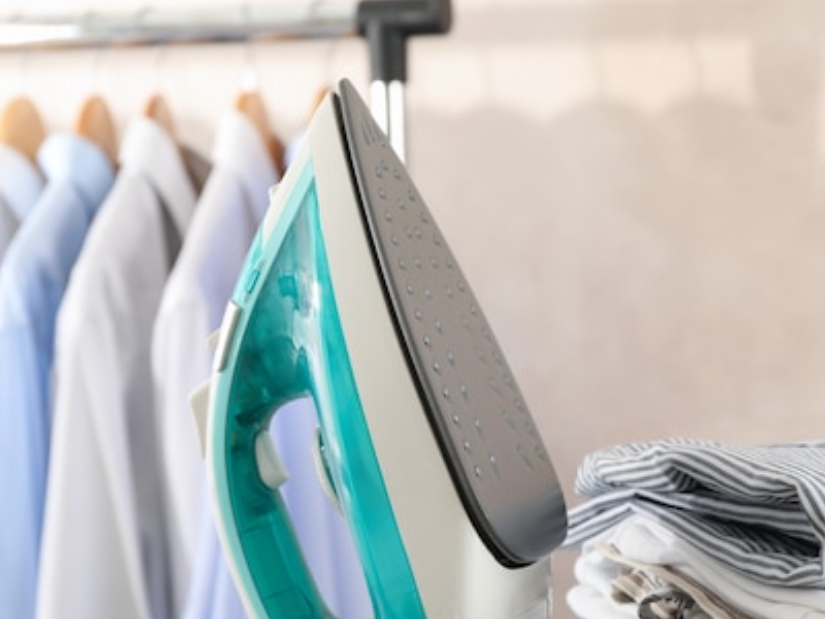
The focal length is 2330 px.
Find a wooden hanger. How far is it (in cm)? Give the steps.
Position in the image: (260, 124)
Edges: (244, 91), (283, 168)
Size in the image = sqrt((283 - 244)**2 + (168 - 91)**2) = 86 px
Real size ~ 6.4 cm
Distance from the camera = focal length * real size / size in the image = 2330 * 6.4 / 86 = 173.4 cm
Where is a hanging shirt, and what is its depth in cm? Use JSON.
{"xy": [112, 399], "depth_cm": 156.0}
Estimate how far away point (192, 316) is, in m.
1.567
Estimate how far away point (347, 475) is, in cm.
110.0
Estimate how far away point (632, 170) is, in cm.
182.0
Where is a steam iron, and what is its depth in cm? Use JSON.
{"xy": [384, 452], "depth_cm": 108.7}
